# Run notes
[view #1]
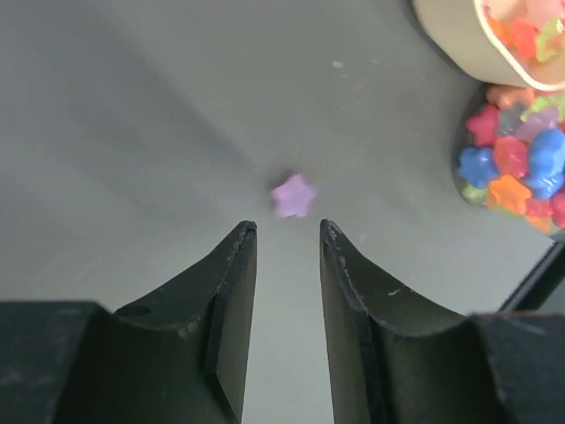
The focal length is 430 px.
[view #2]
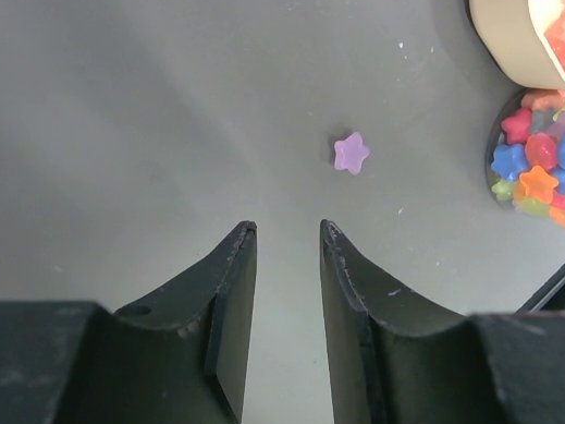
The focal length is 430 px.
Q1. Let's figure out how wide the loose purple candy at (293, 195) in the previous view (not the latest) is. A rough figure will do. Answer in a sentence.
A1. Measured across, the loose purple candy at (293, 195) in the previous view (not the latest) comes to 0.02 metres.

